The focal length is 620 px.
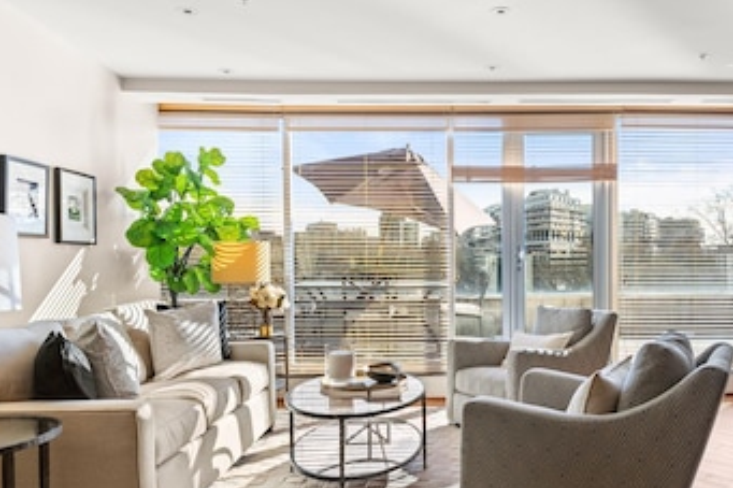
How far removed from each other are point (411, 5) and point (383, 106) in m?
2.06

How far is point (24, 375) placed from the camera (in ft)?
9.78

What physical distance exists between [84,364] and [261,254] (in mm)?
2180

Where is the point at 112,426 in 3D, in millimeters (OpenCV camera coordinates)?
(-957, 717, 2618)

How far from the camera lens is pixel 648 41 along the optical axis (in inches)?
146

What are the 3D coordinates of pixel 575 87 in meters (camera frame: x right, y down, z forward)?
(1.61, -1.20, 4.63)

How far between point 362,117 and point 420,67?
113cm

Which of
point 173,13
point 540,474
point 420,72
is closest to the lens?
point 540,474

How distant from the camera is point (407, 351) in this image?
5464 millimetres

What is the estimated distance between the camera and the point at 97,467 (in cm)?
264

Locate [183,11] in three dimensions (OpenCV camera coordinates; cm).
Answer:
(-96, -126, 369)

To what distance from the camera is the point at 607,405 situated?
2250mm

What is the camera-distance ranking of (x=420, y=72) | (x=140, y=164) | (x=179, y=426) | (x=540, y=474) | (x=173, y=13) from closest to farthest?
(x=540, y=474) → (x=179, y=426) → (x=173, y=13) → (x=420, y=72) → (x=140, y=164)

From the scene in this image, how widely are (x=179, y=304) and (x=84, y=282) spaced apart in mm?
859

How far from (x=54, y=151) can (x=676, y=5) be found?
149 inches

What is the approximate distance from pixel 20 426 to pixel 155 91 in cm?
322

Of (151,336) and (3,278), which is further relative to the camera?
(151,336)

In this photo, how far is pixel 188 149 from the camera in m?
5.77

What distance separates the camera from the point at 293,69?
4.67m

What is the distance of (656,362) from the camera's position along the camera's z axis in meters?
2.17

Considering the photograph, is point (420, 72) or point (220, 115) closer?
point (420, 72)

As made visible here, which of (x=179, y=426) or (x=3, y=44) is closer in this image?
(x=179, y=426)

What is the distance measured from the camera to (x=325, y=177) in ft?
18.2
